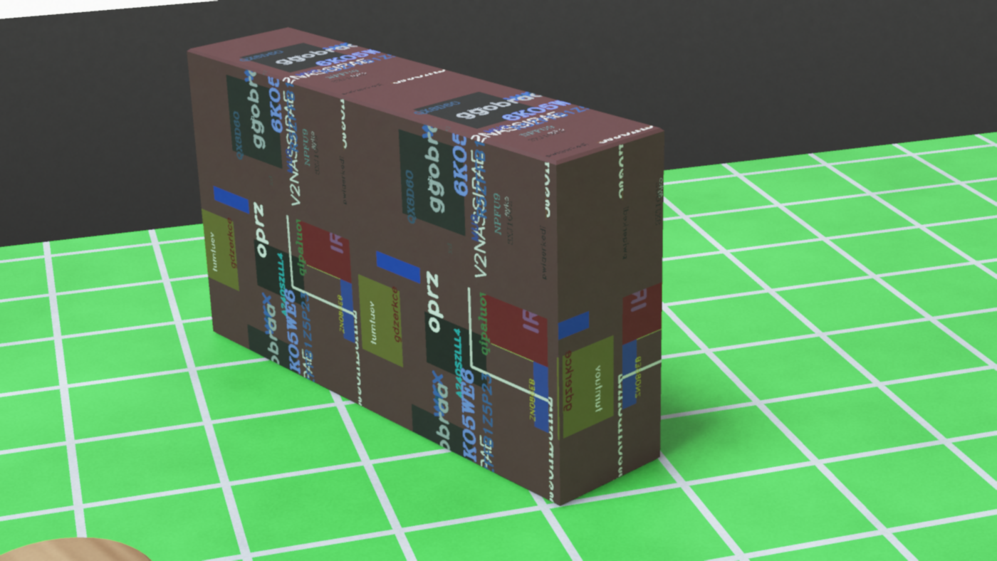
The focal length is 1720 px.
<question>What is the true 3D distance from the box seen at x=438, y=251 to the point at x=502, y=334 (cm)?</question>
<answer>3.0 centimeters</answer>
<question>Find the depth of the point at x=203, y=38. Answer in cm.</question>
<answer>435.8 centimeters</answer>
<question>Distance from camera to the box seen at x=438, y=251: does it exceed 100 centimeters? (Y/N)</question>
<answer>N</answer>
